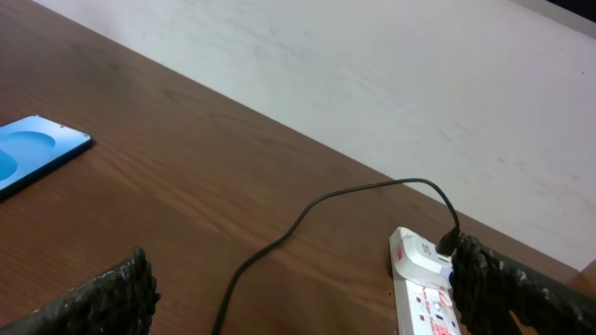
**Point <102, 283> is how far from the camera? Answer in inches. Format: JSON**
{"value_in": 3.0}

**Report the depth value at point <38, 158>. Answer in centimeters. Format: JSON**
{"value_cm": 29.6}

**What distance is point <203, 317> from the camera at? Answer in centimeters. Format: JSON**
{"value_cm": 24.3}

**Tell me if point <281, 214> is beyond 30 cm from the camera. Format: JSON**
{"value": true}

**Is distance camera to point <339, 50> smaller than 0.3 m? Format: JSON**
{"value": false}

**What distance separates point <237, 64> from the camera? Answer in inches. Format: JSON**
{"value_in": 23.7}

